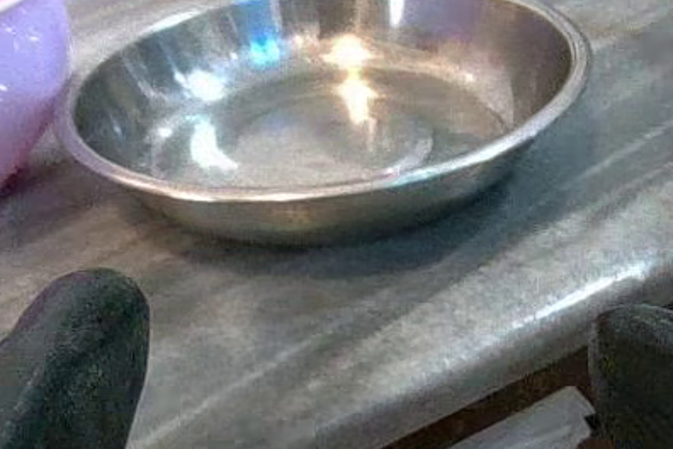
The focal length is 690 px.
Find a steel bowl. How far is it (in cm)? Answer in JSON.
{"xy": [325, 101], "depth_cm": 23.9}
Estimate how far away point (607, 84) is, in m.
0.231
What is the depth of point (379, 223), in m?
0.171
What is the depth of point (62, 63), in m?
0.210
